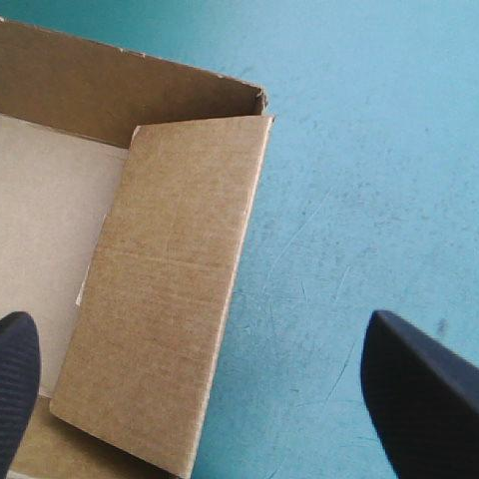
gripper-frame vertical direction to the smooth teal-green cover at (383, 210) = down
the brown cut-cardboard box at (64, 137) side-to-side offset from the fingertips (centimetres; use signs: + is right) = -9.5
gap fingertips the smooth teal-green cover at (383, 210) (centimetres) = 27.9
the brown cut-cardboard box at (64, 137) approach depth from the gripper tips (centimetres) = 25.4
